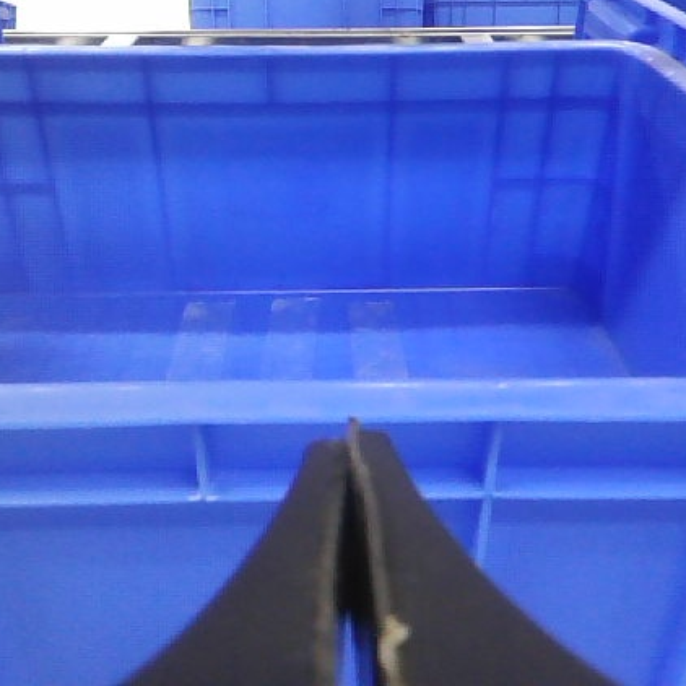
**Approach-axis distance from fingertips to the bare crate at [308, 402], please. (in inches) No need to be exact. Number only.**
2

